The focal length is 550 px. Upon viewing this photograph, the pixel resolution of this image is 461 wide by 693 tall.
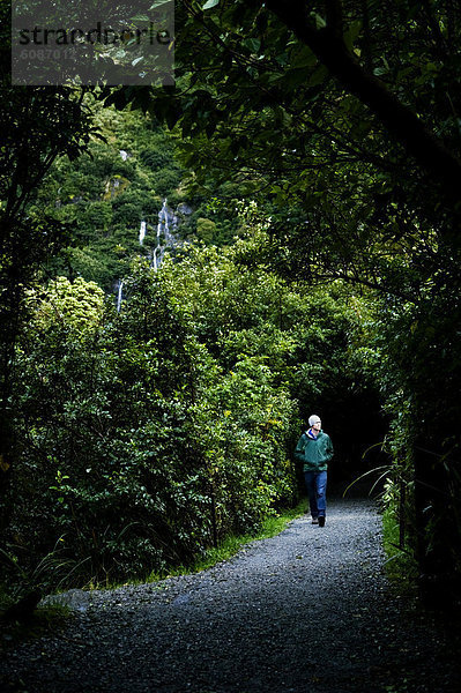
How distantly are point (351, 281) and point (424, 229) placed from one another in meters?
2.45

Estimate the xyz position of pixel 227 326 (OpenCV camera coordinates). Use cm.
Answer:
(-11, -63, 1705)

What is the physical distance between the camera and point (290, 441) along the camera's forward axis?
1597 cm

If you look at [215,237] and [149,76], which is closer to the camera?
[149,76]

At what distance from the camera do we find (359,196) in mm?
4781

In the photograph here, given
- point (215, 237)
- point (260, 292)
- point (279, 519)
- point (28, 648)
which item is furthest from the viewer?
point (215, 237)

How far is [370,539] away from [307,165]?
21.0 feet

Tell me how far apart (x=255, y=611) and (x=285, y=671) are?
1503 mm

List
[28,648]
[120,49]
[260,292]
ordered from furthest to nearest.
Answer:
[260,292], [28,648], [120,49]

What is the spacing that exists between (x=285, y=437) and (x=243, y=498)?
5.95 m

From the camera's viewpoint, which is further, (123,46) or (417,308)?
(417,308)

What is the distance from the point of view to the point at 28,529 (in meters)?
6.56

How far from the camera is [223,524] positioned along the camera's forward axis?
8641 mm

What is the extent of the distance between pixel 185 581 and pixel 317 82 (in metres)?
5.46

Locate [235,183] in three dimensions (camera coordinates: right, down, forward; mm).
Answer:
(34, -1219, 4109)

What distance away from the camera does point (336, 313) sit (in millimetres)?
19375

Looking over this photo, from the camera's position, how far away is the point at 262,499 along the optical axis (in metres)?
10.1

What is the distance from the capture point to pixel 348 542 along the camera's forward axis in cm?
831

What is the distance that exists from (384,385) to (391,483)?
1.67m

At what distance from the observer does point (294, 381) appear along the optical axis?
1806 cm

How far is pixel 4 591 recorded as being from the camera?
4.45 metres

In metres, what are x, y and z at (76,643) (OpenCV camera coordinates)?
(-1.06, 2.06, 3.81)

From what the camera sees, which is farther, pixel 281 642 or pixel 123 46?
pixel 281 642
